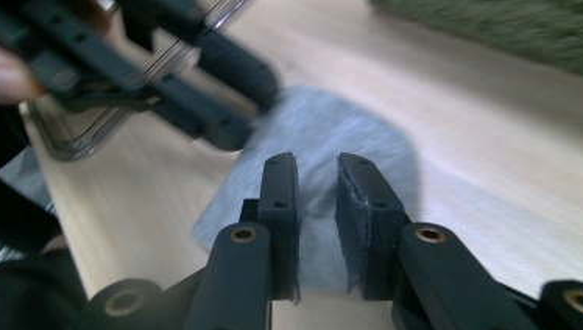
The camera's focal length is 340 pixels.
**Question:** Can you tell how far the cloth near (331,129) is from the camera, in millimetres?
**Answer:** 124 millimetres

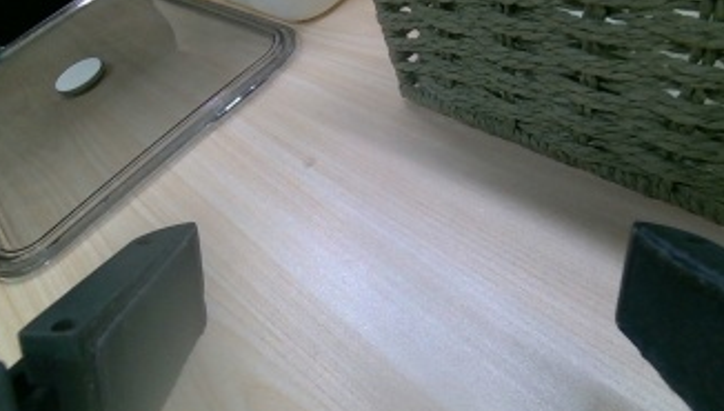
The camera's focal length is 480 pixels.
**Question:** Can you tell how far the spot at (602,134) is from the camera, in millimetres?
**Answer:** 150 millimetres

